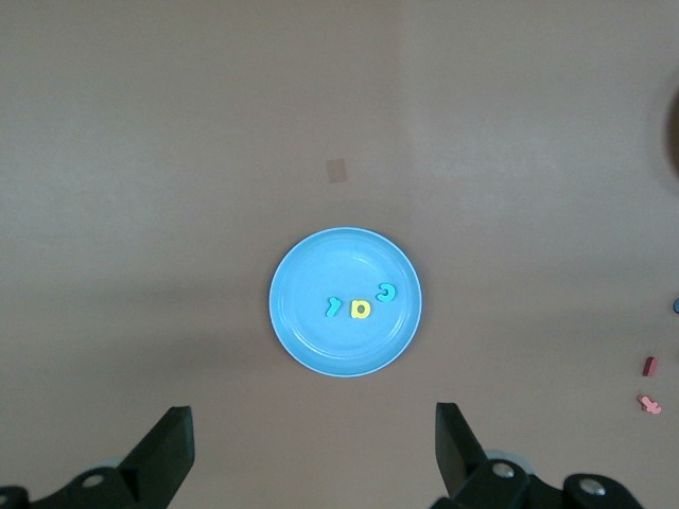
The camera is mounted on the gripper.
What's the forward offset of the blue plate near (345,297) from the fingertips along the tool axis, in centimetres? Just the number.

38.7

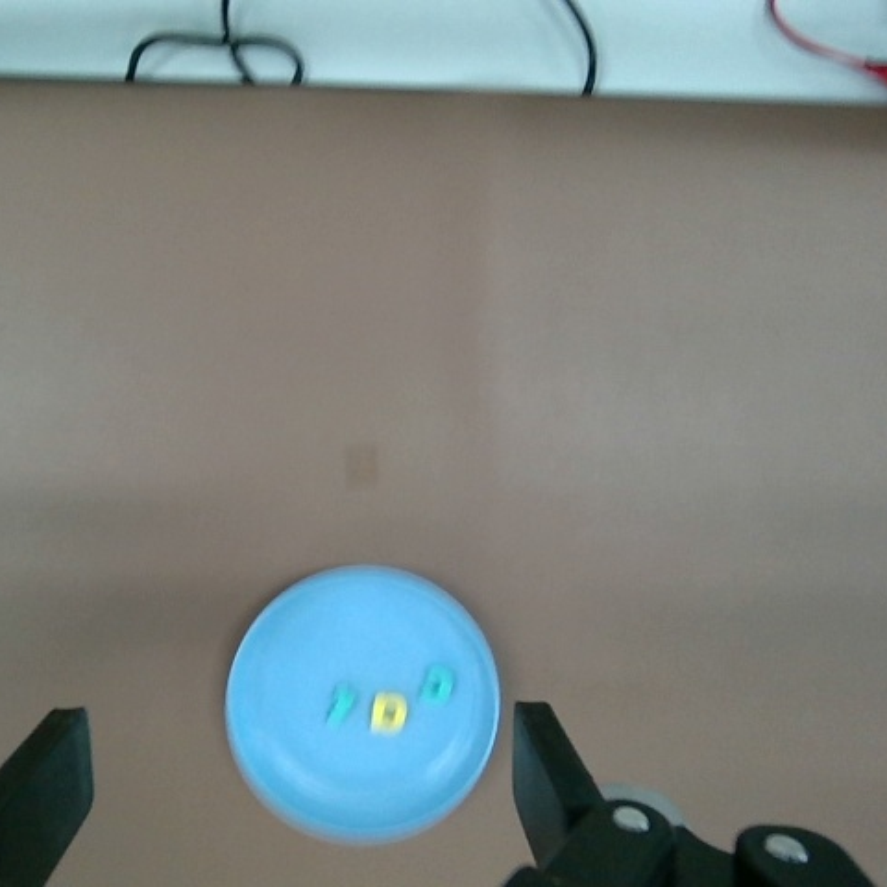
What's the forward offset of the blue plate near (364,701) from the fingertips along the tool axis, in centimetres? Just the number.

36.1

